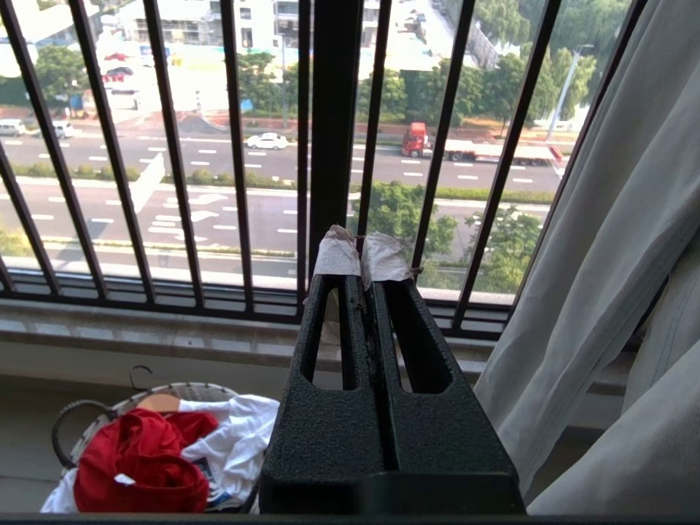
Q1. Checking: how far is pixel (x=240, y=314) from my camera right now?
A) 1214mm
B) 398mm
C) 695mm
D) 2122mm
A1. A)

Q2. Checking: how far is pixel (x=113, y=328) from my camera right now?
A) 621mm
B) 1209mm
A2. B)

Q3. Checking: how far is pixel (x=683, y=84) from my camera right now?
A) 422mm
B) 835mm
A3. A)

Q4. Checking: how far is the red garment at (x=141, y=460) from my camera right now?
A) 1204mm
B) 508mm
C) 782mm
D) 330mm
A4. C)

Q5. Checking: how far is pixel (x=162, y=203) from my camera right now?
A) 708mm
B) 1059mm
C) 1584mm
D) 474mm
A5. B)

Q6. Checking: how far is pixel (x=417, y=66) from my camera right now?
A) 851mm
B) 1820mm
C) 3891mm
A6. A)

